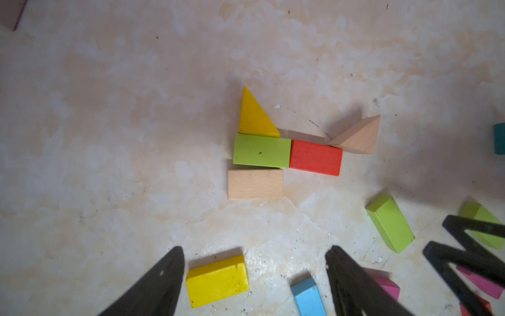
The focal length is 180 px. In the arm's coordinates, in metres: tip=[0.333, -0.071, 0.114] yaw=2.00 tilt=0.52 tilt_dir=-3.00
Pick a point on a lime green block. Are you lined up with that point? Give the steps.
Lime green block: at (261, 150)
Spot straight below the gripper: (240, 207)
Offset right in the image ≈ 0.021 m
Offset up in the image ≈ 0.058 m
Image right, in the arm's axes = (cos(yaw), sin(yaw)) = (cos(2.00), sin(2.00)) = (-0.416, 0.909)
Image up, in the arm's axes = (-sin(yaw), cos(yaw)) = (-0.909, -0.416)
Move = offset right * image right + offset up * image up = 0.021 * (-0.416, 0.909) + 0.058 * (-0.909, -0.416) = (-0.061, -0.005) m
Goal = tip + move = (0.333, -0.071) + (-0.061, -0.005) = (0.272, -0.076) m
Length of the move = sqrt((-0.061)^2 + (-0.005)^2) = 0.061 m
Lined up (within 0.02 m)? 0.061 >= 0.02, so no
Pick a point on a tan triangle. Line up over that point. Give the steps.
Tan triangle: at (358, 138)
Spot straight below the gripper: (240, 207)
Offset right in the image ≈ 0.120 m
Offset up in the image ≈ 0.070 m
Image right, in the arm's axes = (cos(yaw), sin(yaw)) = (cos(2.00), sin(2.00)) = (-0.416, 0.909)
Image up, in the arm's axes = (-sin(yaw), cos(yaw)) = (-0.909, -0.416)
Move = offset right * image right + offset up * image up = 0.120 * (-0.416, 0.909) + 0.070 * (-0.909, -0.416) = (-0.114, 0.080) m
Goal = tip + move = (0.333, -0.071) + (-0.114, 0.080) = (0.219, 0.009) m
Length of the move = sqrt((-0.114)^2 + 0.080^2) = 0.139 m
Lined up to begin with (within 0.02 m)? 0.139 >= 0.02, so no
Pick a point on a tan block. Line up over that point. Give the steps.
Tan block: at (255, 184)
Spot straight below the gripper: (240, 207)
Offset right in the image ≈ 0.015 m
Offset up in the image ≈ 0.026 m
Image right, in the arm's axes = (cos(yaw), sin(yaw)) = (cos(2.00), sin(2.00)) = (-0.416, 0.909)
Image up, in the arm's axes = (-sin(yaw), cos(yaw)) = (-0.909, -0.416)
Move = offset right * image right + offset up * image up = 0.015 * (-0.416, 0.909) + 0.026 * (-0.909, -0.416) = (-0.030, 0.003) m
Goal = tip + move = (0.333, -0.071) + (-0.030, 0.003) = (0.303, -0.068) m
Length of the move = sqrt((-0.030)^2 + 0.003^2) = 0.030 m
Lined up to begin with (within 0.02 m)? 0.030 >= 0.02, so no
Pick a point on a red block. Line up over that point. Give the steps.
Red block: at (316, 157)
Spot straight below the gripper: (240, 207)
Offset right in the image ≈ 0.081 m
Offset up in the image ≈ 0.052 m
Image right, in the arm's axes = (cos(yaw), sin(yaw)) = (cos(2.00), sin(2.00)) = (-0.416, 0.909)
Image up, in the arm's axes = (-sin(yaw), cos(yaw)) = (-0.909, -0.416)
Move = offset right * image right + offset up * image up = 0.081 * (-0.416, 0.909) + 0.052 * (-0.909, -0.416) = (-0.081, 0.052) m
Goal = tip + move = (0.333, -0.071) + (-0.081, 0.052) = (0.252, -0.019) m
Length of the move = sqrt((-0.081)^2 + 0.052^2) = 0.096 m
Lined up to begin with (within 0.02 m)? 0.096 >= 0.02, so no
